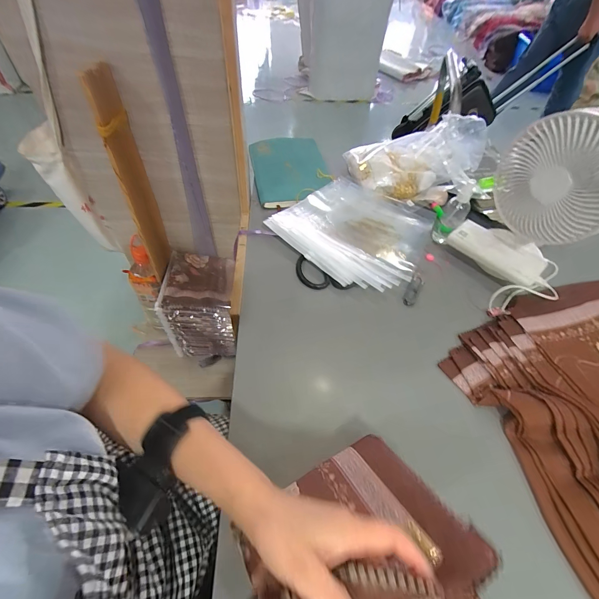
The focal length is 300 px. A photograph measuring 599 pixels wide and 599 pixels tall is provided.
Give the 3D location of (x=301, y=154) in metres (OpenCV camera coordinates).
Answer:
(0.006, -0.387, 0.810)

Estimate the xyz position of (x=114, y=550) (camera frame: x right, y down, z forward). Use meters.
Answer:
(-0.135, 0.183, 0.221)

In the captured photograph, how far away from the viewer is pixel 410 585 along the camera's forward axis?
0.716 feet

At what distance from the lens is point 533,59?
1.910 meters

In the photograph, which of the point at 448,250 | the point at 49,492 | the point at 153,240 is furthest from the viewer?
the point at 153,240

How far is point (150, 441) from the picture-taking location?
0.289 m

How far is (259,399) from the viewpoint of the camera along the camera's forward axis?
445 mm

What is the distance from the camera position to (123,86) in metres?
0.500

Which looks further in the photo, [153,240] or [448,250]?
[153,240]

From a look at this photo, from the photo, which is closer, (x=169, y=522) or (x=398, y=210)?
(x=169, y=522)

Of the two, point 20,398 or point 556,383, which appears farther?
point 556,383

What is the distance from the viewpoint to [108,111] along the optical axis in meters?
0.517

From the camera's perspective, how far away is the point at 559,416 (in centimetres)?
39.2

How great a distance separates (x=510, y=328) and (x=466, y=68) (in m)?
2.019

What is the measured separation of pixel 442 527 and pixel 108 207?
848mm

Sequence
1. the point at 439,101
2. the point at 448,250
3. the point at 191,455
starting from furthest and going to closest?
the point at 439,101
the point at 448,250
the point at 191,455

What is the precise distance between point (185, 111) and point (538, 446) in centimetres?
77.9

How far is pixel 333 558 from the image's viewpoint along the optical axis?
0.219m

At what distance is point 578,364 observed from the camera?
17.70 inches

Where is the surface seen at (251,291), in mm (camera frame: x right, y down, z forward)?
(-90, -15, 562)

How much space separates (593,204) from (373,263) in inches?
12.39

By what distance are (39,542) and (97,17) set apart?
57.6 cm

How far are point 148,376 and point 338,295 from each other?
0.340 metres
